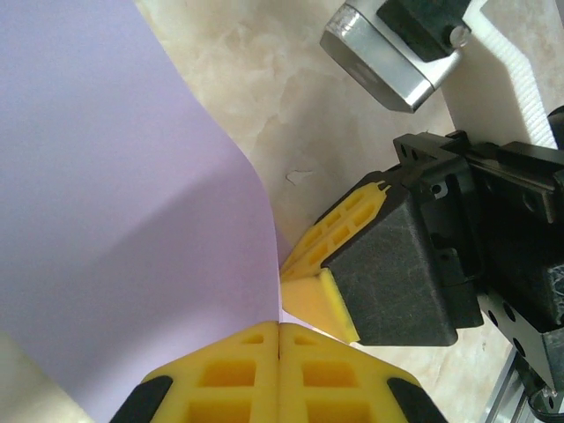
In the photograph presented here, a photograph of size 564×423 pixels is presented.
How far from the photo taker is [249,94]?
0.156 m

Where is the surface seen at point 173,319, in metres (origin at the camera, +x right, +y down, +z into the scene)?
(-0.039, 0.039, 0.130)

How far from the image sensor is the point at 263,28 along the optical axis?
16.3cm

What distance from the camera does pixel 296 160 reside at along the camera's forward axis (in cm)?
16.7

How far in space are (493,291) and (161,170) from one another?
127mm

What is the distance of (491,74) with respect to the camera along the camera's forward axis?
4.09 inches

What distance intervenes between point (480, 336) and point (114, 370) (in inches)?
9.57

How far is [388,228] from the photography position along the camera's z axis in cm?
11.3

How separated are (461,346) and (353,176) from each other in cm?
14.5

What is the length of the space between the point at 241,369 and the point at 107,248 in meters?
0.072

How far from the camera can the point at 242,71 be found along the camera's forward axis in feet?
0.507

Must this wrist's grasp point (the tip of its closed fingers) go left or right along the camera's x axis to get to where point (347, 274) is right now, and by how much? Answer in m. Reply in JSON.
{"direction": "right", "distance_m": 0.024}

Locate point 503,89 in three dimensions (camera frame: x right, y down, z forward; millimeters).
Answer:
(68, -38, 103)

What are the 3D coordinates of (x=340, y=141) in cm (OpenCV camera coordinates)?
(3.4, -3.9, 18.5)

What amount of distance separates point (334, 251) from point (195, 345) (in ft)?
0.212

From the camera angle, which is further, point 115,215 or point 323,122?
point 323,122

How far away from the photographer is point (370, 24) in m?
0.103

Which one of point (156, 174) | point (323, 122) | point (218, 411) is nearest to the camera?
point (218, 411)

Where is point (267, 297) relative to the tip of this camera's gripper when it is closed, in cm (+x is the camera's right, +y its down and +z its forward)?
(-0.5, 0.2, 5.9)

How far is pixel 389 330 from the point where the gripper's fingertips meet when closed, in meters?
0.051

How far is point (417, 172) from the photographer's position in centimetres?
12.0

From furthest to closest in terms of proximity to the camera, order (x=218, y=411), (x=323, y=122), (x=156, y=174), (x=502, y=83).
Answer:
(x=323, y=122) > (x=156, y=174) > (x=502, y=83) > (x=218, y=411)

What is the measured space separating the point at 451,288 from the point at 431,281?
13mm

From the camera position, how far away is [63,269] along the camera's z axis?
0.111 meters

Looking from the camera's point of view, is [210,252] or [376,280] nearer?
[376,280]

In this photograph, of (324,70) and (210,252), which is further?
(324,70)

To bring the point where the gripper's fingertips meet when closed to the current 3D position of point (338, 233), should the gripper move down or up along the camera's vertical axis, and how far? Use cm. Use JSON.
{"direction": "up", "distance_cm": 2.7}
